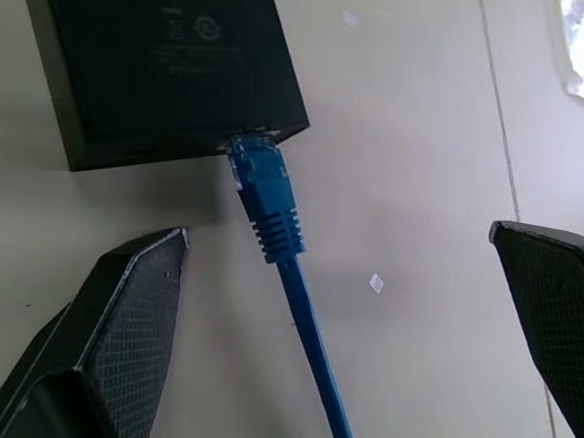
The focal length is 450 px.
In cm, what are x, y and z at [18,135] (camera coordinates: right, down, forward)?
(-5.8, -1.8, 9.2)

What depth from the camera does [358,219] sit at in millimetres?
141

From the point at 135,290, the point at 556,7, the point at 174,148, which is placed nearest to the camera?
the point at 135,290

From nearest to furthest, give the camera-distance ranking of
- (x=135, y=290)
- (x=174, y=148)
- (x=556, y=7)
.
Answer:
1. (x=135, y=290)
2. (x=174, y=148)
3. (x=556, y=7)

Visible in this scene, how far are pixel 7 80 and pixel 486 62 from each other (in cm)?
22.1

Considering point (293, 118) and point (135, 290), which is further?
point (293, 118)

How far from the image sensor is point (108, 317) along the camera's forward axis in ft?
0.214

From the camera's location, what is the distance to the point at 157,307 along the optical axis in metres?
0.081

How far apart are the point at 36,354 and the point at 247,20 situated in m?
0.089

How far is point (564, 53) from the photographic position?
0.295 metres

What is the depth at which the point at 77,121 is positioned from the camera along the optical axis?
8.3 cm

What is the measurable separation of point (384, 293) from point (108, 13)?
0.347 feet

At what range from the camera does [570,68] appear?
0.296m

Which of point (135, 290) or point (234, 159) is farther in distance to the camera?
point (234, 159)

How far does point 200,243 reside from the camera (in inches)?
4.40

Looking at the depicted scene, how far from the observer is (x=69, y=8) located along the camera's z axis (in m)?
0.084

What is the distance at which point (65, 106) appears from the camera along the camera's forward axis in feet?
0.289

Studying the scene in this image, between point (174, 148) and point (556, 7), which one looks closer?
point (174, 148)

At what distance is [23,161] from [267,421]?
83mm

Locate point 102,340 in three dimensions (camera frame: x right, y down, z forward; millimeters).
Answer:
(-27, 17, 63)

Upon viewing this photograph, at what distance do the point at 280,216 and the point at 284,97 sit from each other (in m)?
0.031

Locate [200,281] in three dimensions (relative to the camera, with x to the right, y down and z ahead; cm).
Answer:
(-2.2, 1.5, 10.9)

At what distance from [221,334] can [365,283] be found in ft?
0.163
